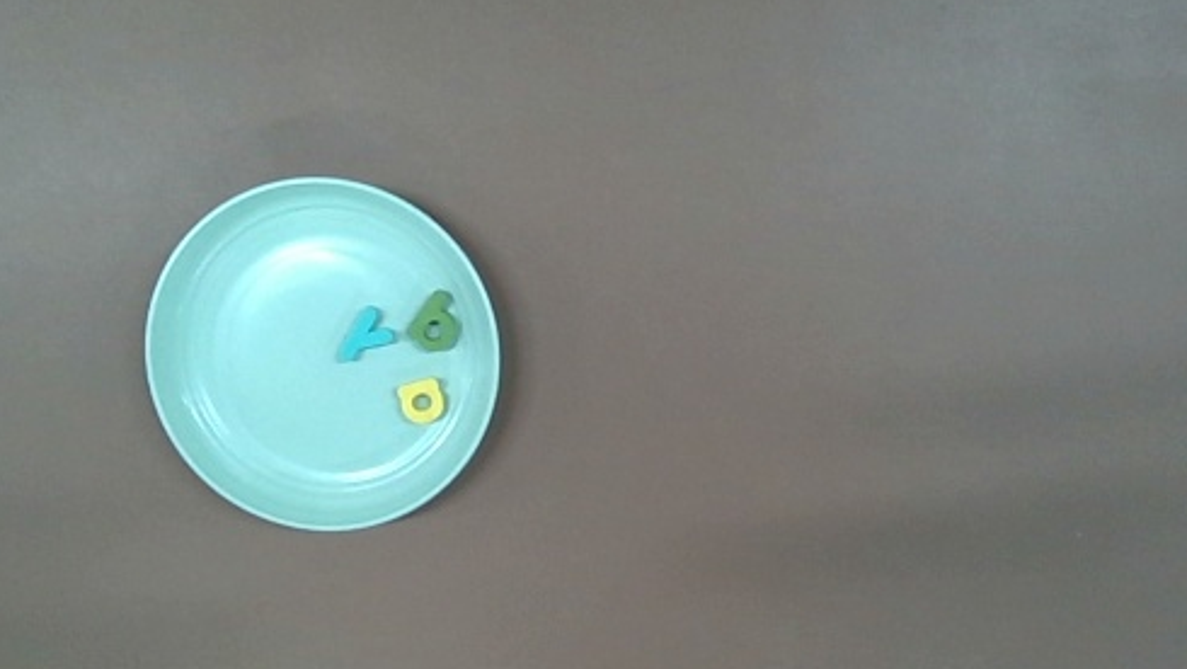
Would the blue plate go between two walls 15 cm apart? no
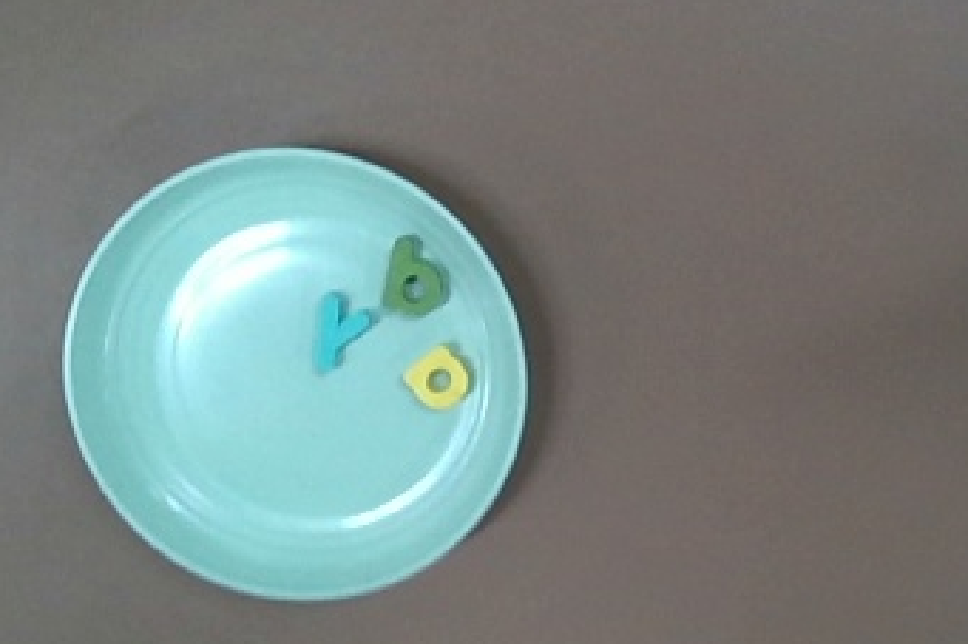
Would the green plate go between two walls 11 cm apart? no
